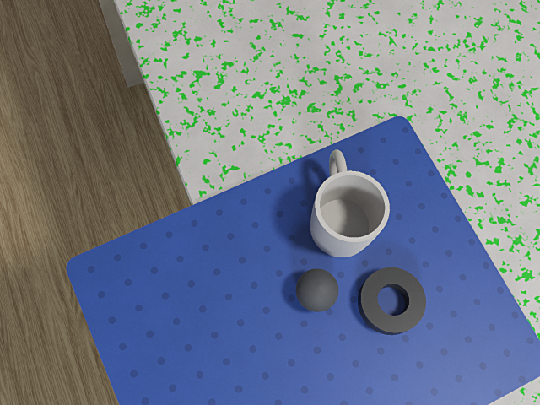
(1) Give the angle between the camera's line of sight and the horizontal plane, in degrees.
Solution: 71
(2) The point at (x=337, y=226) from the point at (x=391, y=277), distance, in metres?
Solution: 0.08
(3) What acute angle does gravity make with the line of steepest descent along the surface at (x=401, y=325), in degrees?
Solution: 90
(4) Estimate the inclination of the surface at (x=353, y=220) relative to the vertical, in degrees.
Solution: 90
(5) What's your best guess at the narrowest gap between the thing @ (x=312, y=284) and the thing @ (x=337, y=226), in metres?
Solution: 0.02
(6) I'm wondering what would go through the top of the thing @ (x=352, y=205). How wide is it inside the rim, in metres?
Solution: 0.06
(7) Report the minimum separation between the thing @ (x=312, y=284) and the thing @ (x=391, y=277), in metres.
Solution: 0.02
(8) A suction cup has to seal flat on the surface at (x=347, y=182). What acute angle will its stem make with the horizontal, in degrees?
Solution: 1
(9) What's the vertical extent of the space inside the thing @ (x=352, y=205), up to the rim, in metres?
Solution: 0.07
